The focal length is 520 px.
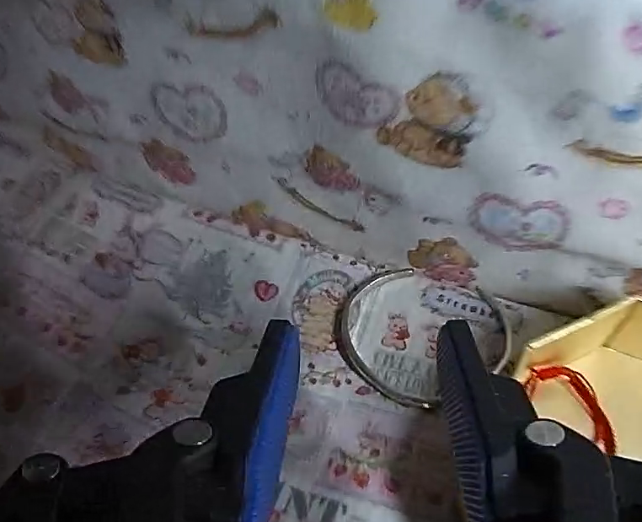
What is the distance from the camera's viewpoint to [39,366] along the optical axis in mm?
196

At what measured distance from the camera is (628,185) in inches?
5.50

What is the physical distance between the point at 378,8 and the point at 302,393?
0.137 meters

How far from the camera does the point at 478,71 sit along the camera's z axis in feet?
0.428

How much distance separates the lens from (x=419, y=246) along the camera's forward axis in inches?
8.03

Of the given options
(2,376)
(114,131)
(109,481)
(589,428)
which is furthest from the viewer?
(114,131)

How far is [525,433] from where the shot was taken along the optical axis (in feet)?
0.251

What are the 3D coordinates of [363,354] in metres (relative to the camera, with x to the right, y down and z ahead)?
(0.016, 0.037, 0.201)

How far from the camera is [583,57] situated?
113 mm

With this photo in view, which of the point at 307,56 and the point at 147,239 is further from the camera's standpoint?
the point at 147,239

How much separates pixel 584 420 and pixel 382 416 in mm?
78

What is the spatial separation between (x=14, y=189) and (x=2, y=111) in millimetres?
46

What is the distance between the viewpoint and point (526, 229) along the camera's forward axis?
17.1 cm

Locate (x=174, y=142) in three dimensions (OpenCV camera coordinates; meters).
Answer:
(-0.063, -0.049, 0.210)

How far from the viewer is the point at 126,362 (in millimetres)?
201

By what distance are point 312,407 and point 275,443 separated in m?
0.101

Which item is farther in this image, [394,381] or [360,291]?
[360,291]

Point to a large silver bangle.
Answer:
[419, 336]
